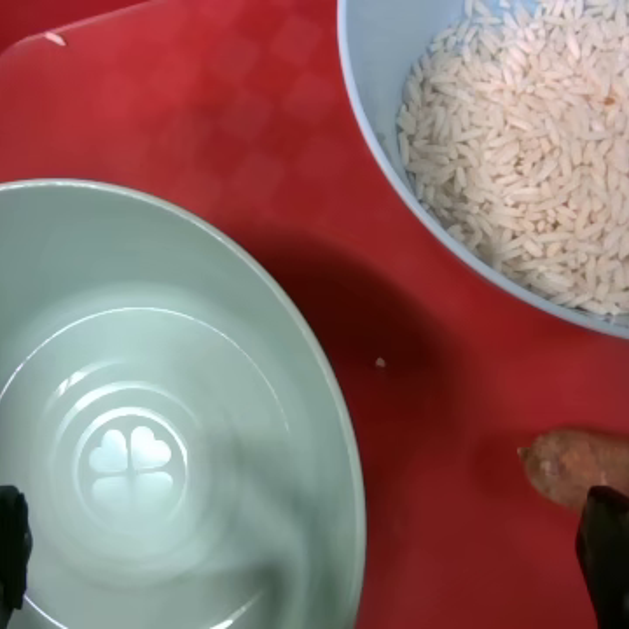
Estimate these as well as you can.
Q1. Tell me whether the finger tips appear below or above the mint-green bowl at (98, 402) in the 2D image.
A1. below

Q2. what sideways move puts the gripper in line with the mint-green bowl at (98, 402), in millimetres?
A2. left 53

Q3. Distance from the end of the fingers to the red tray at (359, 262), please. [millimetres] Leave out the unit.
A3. 69

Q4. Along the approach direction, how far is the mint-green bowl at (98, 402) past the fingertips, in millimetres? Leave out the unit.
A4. 50

